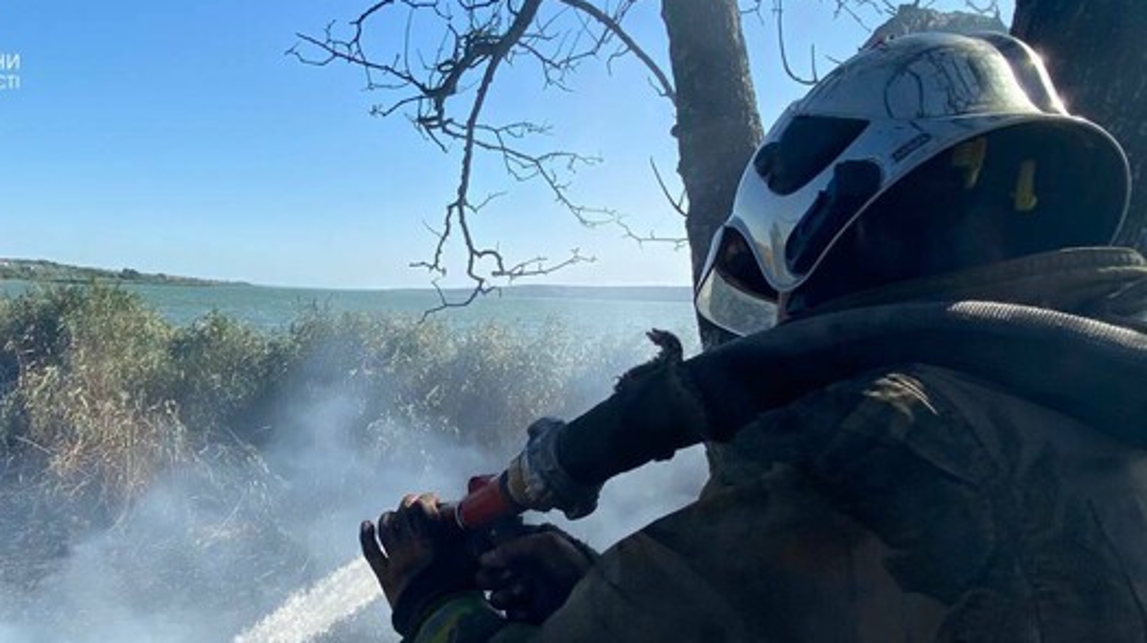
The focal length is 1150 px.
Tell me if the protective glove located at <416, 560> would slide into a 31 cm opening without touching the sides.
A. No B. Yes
B.

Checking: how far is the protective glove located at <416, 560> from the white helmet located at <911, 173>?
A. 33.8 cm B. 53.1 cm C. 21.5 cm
B.

